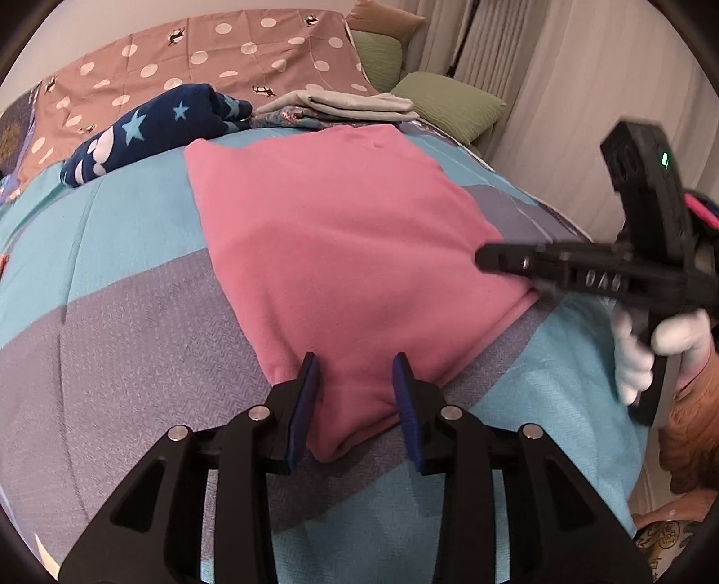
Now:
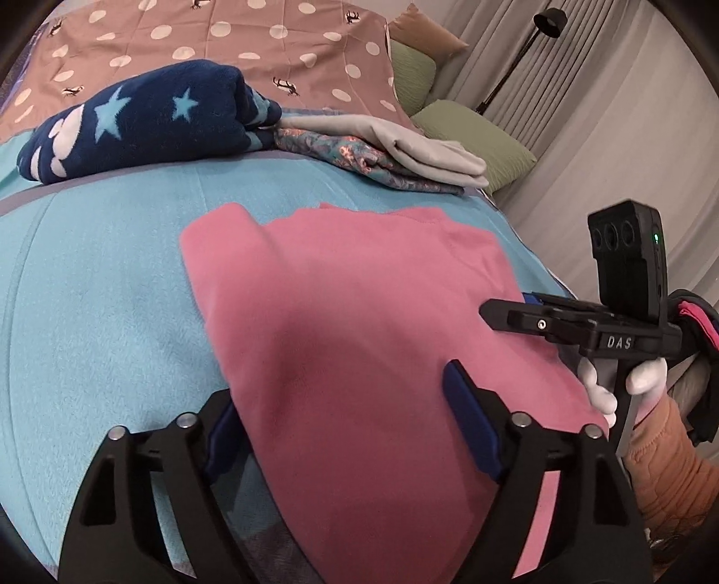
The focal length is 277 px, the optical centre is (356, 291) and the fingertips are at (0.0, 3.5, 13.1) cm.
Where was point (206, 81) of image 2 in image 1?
[190, 95]
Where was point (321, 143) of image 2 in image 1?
[273, 115]
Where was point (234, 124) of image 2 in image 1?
[213, 115]
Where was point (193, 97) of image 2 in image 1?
[185, 105]
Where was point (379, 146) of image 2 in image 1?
[303, 105]
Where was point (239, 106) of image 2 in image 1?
[215, 105]
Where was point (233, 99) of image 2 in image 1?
[209, 101]
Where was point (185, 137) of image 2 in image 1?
[184, 129]
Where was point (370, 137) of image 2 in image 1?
[297, 101]
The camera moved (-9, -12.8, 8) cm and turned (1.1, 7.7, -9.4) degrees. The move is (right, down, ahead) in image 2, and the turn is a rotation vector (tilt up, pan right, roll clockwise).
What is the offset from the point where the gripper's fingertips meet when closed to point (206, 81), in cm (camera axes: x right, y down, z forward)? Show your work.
In image 1: (190, 95)
Lens distortion: too large to triangulate
Estimated depth ~ 14.5 cm
Right of the camera ~ -11.8 cm
Down from the camera ~ -16.6 cm
From the fingertips = (right, down, depth) - fingertips = (-11.8, -16.6, 14.5) - (0.0, 3.5, 13.1) = (-11.8, -20.1, 1.4) cm
Between the fingers? no
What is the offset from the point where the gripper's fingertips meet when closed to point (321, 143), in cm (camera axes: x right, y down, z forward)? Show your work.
In image 1: (273, 115)
Lens distortion: too large to triangulate
Estimated depth ~ 25.0 cm
Right of the camera ~ -3.5 cm
Down from the camera ~ -15.0 cm
From the fingertips = (right, down, depth) - fingertips = (-3.5, -15.0, 25.0) - (0.0, 3.5, 13.1) = (-3.5, -18.5, 11.9) cm
Between the fingers? no
